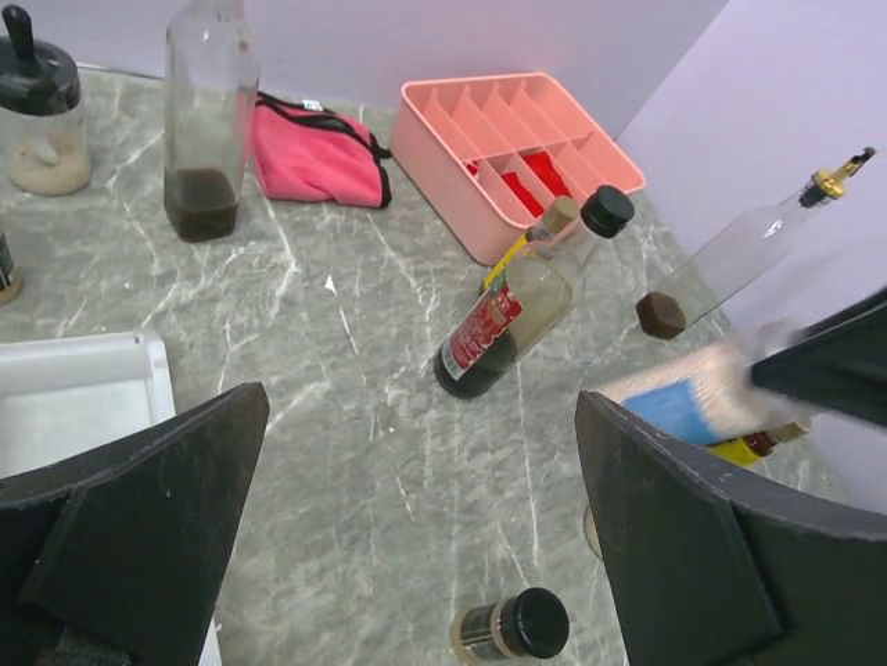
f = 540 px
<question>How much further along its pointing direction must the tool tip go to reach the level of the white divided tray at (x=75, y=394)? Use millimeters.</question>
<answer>Approx. 133mm.</answer>
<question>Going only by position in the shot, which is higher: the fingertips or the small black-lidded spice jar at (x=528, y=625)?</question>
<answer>The fingertips.</answer>
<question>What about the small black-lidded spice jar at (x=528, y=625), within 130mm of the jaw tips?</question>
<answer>No.</answer>
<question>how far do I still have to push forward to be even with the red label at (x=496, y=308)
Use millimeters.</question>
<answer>Approx. 215mm.</answer>
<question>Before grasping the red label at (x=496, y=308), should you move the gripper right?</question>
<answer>Yes.</answer>
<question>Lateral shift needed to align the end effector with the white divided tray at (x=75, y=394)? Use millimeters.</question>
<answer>Left 264mm.</answer>
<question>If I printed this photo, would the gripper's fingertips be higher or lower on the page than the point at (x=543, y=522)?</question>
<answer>Higher.</answer>
